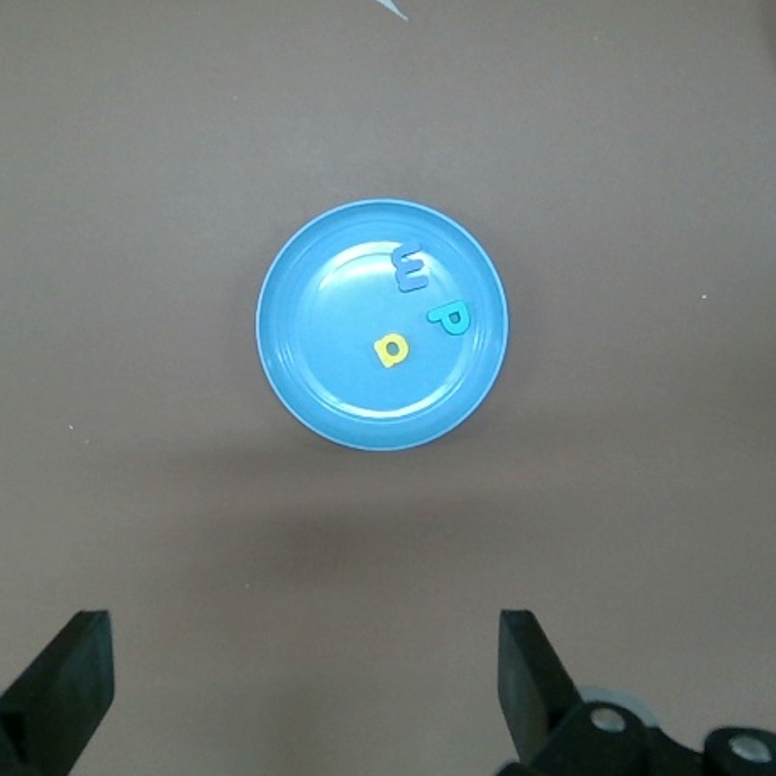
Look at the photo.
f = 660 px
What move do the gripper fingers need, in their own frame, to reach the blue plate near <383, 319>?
Right by 4 cm / up by 8 cm / forward by 38 cm
